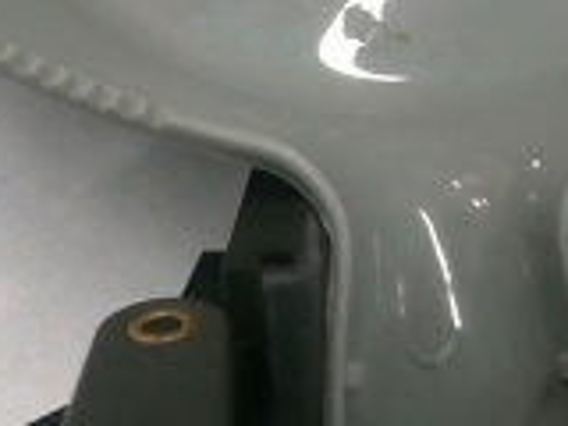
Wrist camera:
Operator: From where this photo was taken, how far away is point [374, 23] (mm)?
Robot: approx. 122 mm
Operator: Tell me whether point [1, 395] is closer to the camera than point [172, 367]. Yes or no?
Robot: no
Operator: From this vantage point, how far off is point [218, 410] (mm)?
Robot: approx. 66 mm
